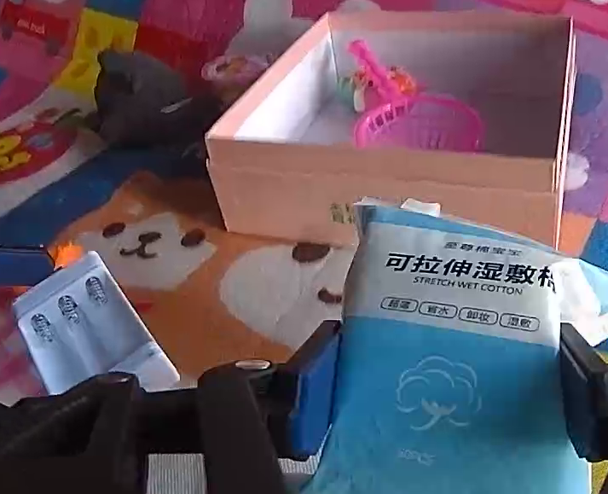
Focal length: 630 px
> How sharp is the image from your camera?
Somewhat soft and grainy
> what depth is the surface at 124,263 at
Use cm.
38.6
> How long would a straight line from the pink box at 394,182 to the blue-and-white packet at 449,361 be in cm?
20.9
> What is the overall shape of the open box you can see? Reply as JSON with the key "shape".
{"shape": "rectangular"}
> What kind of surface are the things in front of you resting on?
A colourful cartoon-patterned mat or blanket
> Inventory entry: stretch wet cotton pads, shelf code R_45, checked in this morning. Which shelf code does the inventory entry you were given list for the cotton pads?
R_45
